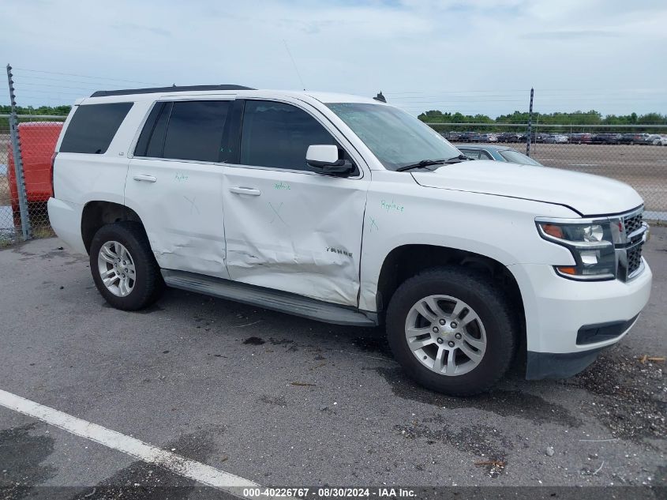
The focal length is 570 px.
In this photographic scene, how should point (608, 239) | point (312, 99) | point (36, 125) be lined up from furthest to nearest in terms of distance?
point (36, 125) → point (312, 99) → point (608, 239)

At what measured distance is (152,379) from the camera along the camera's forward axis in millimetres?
4121

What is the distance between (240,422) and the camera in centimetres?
351

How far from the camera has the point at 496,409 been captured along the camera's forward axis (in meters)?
3.66

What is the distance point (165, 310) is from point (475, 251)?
3.37 metres

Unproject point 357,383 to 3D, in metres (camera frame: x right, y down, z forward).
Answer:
(0.17, 0.95, 4.04)

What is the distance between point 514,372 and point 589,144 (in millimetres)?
11864

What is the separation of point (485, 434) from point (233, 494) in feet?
4.97

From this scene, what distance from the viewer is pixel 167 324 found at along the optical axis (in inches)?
206

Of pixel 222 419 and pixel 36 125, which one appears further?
pixel 36 125

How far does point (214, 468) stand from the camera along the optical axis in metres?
3.05

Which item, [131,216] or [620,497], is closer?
[620,497]

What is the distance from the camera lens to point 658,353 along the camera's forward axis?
4520 millimetres

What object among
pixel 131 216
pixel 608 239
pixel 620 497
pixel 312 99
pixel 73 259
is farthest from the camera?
pixel 73 259

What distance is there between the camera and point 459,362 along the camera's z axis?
3.81m

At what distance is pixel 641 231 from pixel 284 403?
2.61 m

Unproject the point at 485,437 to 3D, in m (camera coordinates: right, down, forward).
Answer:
(0.89, 1.10, 3.34)

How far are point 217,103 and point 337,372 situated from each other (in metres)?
2.45

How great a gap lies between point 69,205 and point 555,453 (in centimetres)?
482

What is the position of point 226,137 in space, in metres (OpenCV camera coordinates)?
(-0.88, -0.93, 4.68)

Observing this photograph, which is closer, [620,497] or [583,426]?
[620,497]

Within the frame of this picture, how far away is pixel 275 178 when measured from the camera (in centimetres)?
432

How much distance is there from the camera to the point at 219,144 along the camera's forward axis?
4.72 metres
